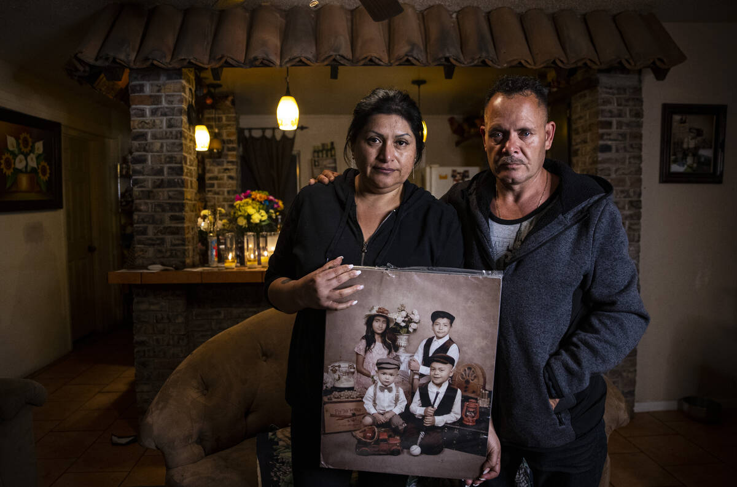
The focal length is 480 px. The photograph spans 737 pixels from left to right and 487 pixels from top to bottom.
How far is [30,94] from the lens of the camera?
4.67 m

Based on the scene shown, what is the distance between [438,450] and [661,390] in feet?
11.6

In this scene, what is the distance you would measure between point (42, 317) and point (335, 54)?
4095 mm

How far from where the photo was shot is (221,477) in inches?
74.0

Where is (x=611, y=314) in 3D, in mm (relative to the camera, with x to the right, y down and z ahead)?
(647, 188, 1282)

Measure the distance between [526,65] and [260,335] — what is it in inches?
95.5

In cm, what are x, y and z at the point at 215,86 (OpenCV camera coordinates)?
(-195, -201, 614)

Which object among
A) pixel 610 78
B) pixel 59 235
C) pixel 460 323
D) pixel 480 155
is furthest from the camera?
pixel 480 155

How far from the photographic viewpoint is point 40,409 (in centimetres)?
396

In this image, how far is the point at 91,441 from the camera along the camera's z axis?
337 cm

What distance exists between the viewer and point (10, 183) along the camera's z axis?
4.36m

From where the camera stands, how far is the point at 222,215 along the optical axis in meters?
6.98

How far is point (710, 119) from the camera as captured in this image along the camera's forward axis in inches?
146

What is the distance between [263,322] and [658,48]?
3.15 meters

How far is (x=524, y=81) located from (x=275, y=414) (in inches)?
72.1

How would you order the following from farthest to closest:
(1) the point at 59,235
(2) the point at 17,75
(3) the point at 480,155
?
(3) the point at 480,155
(1) the point at 59,235
(2) the point at 17,75

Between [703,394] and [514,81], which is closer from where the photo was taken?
[514,81]

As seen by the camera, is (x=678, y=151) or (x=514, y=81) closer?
(x=514, y=81)

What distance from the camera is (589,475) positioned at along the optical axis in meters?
1.34

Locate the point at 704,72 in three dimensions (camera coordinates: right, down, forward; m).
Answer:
(2.58, -1.32, 3.70)

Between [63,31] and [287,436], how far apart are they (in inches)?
138

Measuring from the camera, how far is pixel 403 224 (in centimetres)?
133
